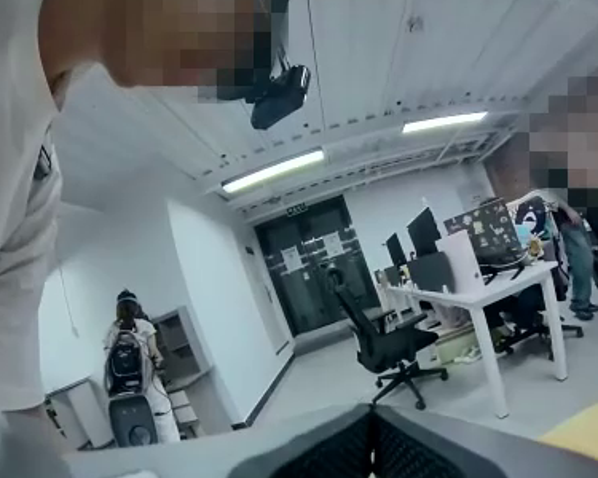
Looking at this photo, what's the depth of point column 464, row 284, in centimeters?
100.9cm.
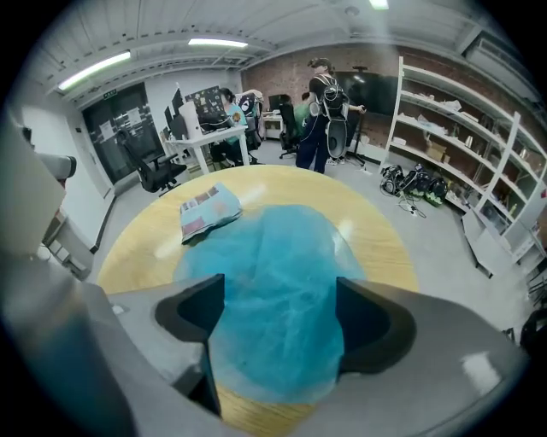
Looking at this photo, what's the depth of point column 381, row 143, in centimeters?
202.8cm.
